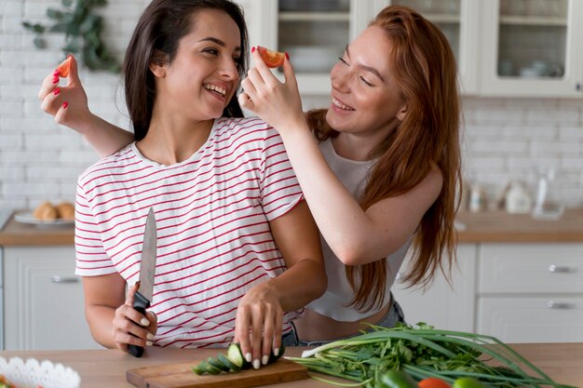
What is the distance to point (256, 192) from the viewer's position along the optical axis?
6.46ft

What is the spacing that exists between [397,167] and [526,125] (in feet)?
7.66

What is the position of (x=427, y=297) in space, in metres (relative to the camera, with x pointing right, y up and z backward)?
(0.56, -0.42, -3.56)

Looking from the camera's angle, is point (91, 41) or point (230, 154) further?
point (91, 41)

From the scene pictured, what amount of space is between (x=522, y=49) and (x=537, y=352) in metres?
2.38

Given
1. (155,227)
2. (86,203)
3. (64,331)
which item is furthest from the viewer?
(64,331)

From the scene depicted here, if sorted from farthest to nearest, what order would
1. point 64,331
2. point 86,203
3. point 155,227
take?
point 64,331
point 86,203
point 155,227

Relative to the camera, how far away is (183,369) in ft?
5.17

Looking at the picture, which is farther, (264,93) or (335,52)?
(335,52)

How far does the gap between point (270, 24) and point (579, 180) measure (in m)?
1.73

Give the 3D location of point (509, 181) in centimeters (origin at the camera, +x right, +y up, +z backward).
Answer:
(105, 6, -416)

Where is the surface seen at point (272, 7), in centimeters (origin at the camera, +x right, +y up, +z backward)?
(-8, 79, -368)

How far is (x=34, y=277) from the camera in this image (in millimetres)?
3400

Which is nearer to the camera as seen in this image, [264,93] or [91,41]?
[264,93]

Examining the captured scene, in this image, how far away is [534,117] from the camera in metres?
4.18

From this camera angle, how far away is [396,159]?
2055 mm

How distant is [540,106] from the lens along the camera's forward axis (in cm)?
418

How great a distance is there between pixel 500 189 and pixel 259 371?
2.81m

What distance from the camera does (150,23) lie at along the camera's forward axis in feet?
6.70

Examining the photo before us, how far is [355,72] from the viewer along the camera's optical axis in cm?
211

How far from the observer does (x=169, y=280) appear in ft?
6.30

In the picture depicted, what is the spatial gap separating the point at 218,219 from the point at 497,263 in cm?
191

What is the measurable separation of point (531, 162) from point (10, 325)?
2.50m
